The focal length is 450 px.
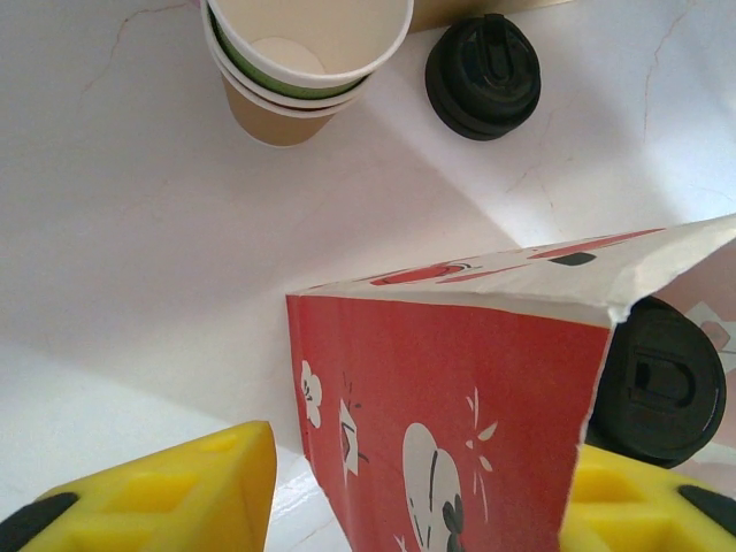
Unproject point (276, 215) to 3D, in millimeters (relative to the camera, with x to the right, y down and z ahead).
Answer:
(-62, -40, 304)

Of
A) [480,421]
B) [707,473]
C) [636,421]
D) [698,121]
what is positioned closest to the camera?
[480,421]

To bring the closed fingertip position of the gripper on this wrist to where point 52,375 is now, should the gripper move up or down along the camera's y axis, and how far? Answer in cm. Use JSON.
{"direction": "down", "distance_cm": 2.3}

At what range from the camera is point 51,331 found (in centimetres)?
26.2

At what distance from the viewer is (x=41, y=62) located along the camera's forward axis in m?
0.267

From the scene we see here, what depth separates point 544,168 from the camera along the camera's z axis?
0.371 metres

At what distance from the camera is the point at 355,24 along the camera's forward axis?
0.753 feet

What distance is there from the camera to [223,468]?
0.232 feet

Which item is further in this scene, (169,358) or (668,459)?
(169,358)

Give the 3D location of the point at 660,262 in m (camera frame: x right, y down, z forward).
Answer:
(0.036, -0.002, 0.055)

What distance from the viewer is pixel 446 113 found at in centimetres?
33.6

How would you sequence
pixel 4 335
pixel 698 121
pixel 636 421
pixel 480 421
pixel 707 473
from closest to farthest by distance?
pixel 480 421
pixel 636 421
pixel 707 473
pixel 4 335
pixel 698 121

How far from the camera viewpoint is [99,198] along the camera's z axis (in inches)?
10.73

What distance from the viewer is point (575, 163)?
1.248 feet

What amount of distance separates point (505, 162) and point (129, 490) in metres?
0.349

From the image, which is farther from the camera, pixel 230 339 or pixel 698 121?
pixel 698 121

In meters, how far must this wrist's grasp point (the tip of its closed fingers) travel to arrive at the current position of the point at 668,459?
0.194

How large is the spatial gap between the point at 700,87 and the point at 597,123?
13.5 centimetres

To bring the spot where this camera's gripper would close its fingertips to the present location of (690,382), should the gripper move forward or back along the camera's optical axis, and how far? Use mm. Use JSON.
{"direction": "forward", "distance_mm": 124}

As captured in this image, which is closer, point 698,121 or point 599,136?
point 599,136

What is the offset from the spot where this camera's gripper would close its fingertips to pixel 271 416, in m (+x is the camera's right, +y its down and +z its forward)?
(-0.065, 0.058, 0.203)

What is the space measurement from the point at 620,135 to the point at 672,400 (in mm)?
272

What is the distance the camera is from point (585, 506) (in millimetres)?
60

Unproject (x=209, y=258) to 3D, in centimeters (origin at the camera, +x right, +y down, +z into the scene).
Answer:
(-10.2, -1.1, 29.0)

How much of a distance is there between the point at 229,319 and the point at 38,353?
108 millimetres

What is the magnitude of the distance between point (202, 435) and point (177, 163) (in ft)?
0.567

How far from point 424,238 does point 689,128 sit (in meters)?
0.297
